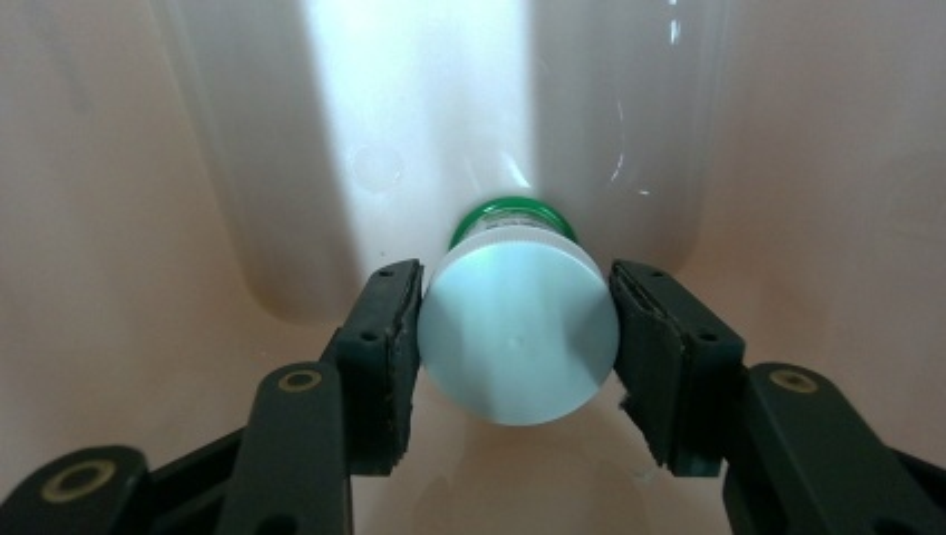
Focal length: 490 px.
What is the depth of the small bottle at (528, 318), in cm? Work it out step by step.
True size ≈ 3.7 cm
Edge pixels: (436, 270), (614, 363)
Size in the image = √((614 - 436)² + (363 - 270)²) = 201 px
Depth = focal length · true size / size in the image = 490 · 3.7 / 201 = 9.0 cm
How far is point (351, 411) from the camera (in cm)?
7.3
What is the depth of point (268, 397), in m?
0.064
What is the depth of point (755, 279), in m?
0.161
